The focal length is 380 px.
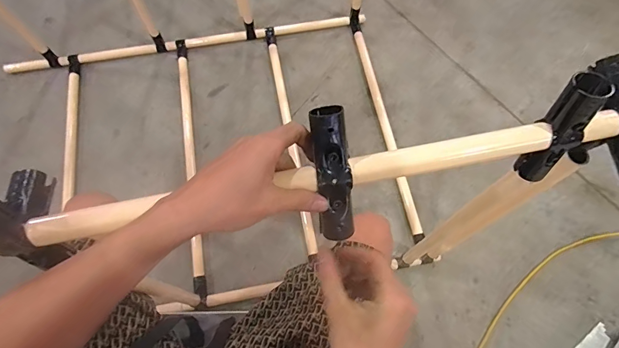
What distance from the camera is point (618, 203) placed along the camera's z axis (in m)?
1.09

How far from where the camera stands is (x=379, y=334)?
313 millimetres

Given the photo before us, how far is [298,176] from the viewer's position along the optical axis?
359mm

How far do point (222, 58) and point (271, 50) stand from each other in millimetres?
165

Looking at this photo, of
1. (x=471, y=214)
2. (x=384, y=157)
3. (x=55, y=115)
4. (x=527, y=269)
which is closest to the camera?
(x=384, y=157)

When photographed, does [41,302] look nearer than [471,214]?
Yes

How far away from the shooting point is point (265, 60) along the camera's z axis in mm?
1261

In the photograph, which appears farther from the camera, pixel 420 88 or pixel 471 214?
pixel 420 88

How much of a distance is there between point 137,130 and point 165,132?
0.276 feet

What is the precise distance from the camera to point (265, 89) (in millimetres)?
1233

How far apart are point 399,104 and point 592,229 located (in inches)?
25.67

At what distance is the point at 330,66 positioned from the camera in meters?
1.27

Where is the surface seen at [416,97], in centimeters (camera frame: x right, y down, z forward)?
(35.7, -25.6, 125.1)

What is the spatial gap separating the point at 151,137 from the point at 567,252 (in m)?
1.24

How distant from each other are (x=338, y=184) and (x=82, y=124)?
1088 millimetres

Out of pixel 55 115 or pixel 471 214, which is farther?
pixel 55 115

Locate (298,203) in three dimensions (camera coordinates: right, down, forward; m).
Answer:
(-0.010, 0.027, 0.343)

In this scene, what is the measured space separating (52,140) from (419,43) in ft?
3.88

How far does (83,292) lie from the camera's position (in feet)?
0.95

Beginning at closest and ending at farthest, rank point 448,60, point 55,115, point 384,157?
point 384,157 < point 55,115 < point 448,60

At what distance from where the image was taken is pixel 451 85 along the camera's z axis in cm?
124.7

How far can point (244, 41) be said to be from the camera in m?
1.27

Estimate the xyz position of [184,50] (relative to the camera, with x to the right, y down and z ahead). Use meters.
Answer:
(-0.412, -0.408, 1.239)
